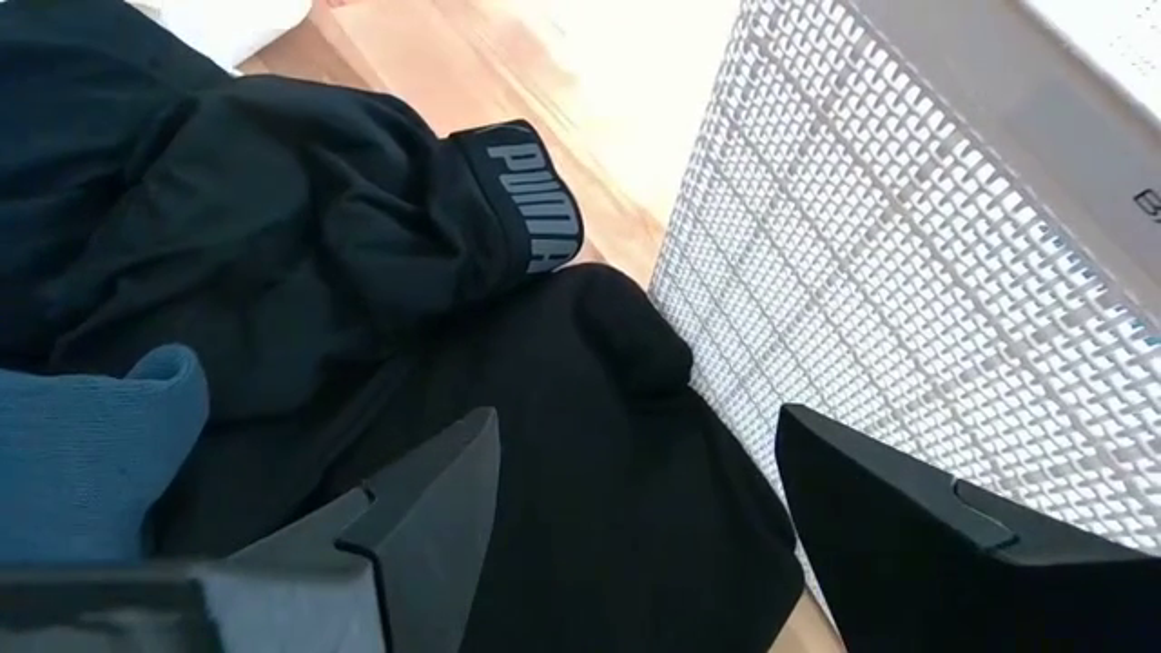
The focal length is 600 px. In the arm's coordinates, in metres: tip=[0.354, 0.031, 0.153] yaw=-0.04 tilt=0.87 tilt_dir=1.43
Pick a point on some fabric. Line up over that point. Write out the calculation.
Fabric: at (98, 432)
Where the gripper would land: (576, 557)
Error right in the picture ~ -0.147 m
Error up in the picture ~ 0.018 m
Picture right, in the arm's axes = (cos(yaw), sin(yaw)) = (cos(-0.04), sin(-0.04)) = (0.999, -0.040)
Picture up, in the arm's axes = (-sin(yaw), cos(yaw)) = (0.040, 0.999)
Move = error right * picture right + error up * picture up = -0.147 * (0.999, -0.040) + 0.018 * (0.040, 0.999) = (-0.146, 0.024) m
Target = tip + move = (0.354, 0.031) + (-0.146, 0.024) = (0.208, 0.055) m
Distance to move = sqrt((-0.146)**2 + 0.024**2) = 0.148 m
Lined up before moving (within 0.02 m)? 0.148 >= 0.02, so no
